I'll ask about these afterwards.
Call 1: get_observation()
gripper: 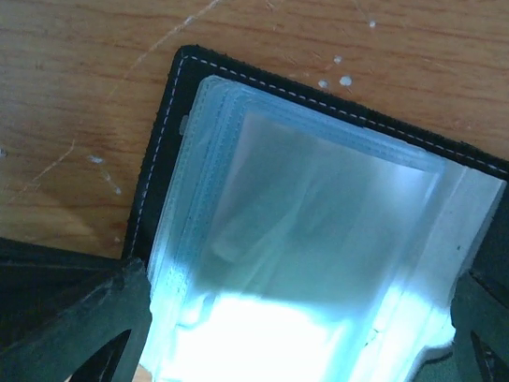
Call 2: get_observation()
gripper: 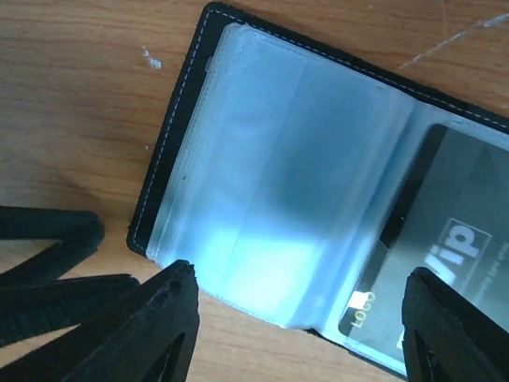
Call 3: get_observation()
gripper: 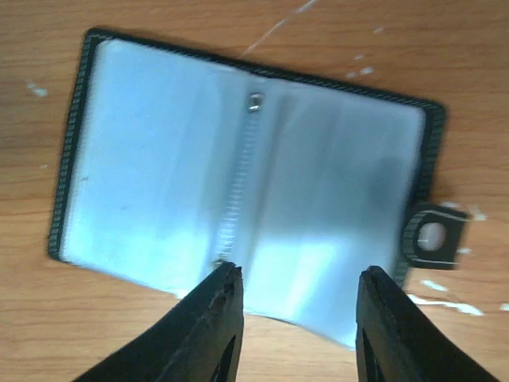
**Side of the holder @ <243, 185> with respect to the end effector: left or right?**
left

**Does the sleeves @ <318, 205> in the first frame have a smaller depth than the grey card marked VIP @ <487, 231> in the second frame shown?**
yep

